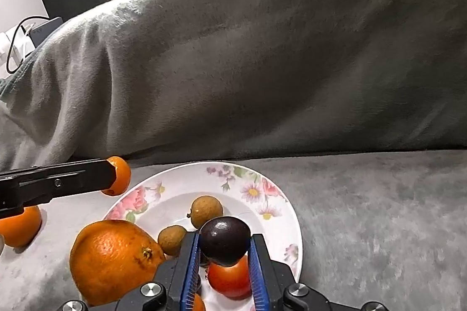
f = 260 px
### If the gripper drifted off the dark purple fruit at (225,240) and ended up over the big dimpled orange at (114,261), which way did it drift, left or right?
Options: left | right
left

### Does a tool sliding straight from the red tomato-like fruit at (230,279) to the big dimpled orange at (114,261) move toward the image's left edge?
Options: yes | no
yes

